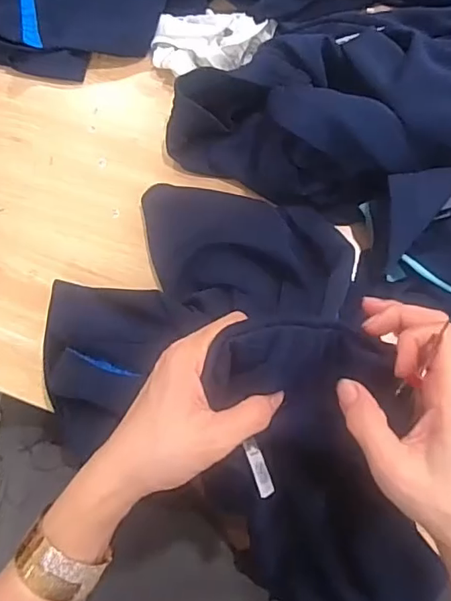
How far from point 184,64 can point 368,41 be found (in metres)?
0.21

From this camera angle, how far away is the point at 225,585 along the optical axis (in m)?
0.48

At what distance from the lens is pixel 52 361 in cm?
49.1

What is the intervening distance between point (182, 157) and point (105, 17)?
19.1 cm

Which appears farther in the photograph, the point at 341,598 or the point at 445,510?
the point at 341,598

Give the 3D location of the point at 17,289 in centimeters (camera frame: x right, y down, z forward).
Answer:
(-20.4, -1.7, 53.0)

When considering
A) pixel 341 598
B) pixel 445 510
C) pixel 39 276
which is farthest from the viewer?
pixel 39 276

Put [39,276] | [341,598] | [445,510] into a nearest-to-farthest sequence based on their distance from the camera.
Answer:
[445,510] < [341,598] < [39,276]

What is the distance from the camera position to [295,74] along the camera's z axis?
0.49m

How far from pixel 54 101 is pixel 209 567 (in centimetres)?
49.4

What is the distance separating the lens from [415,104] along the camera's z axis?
0.44 m

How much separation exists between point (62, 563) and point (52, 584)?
0.44 inches

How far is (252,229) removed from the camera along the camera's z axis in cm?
50.2

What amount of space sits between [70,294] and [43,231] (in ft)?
0.28

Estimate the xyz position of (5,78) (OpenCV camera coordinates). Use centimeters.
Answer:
(-25.5, -26.2, 58.5)

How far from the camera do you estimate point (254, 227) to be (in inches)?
19.76

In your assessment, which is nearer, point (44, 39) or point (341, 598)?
point (341, 598)

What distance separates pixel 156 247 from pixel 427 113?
28.4 cm

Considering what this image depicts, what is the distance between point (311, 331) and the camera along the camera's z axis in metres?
0.33

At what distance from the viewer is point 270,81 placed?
50.2cm

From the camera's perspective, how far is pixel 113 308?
503 mm

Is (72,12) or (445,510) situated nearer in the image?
(445,510)

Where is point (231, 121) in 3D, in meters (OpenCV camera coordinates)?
(0.007, -0.193, 0.534)
